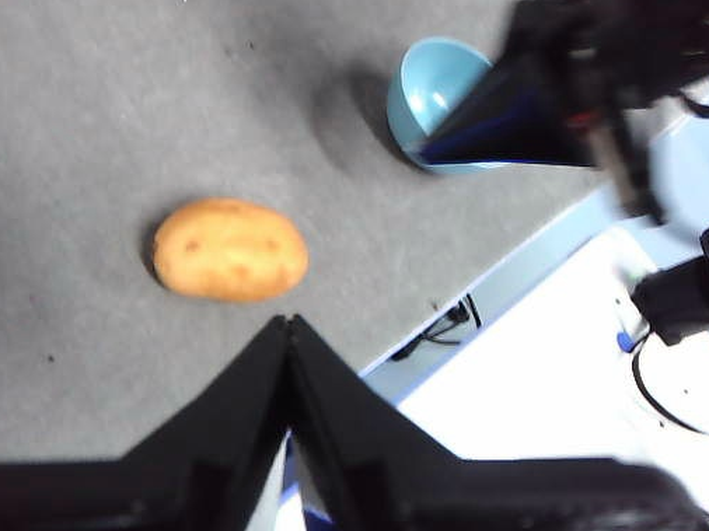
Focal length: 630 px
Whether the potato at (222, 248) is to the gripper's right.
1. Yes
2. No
2. No

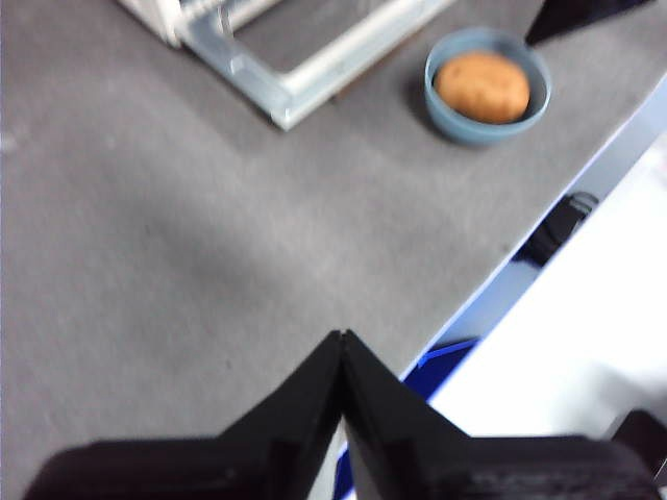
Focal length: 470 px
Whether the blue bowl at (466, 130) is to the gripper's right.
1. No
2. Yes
2. Yes

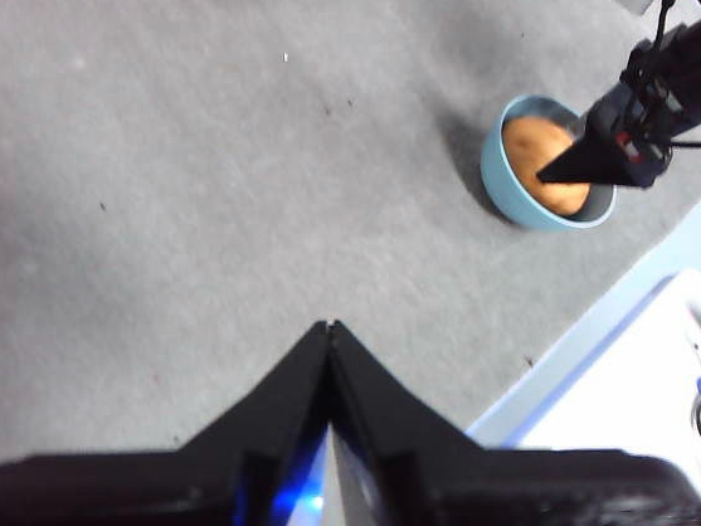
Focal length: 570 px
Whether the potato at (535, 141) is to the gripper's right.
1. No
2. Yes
2. Yes

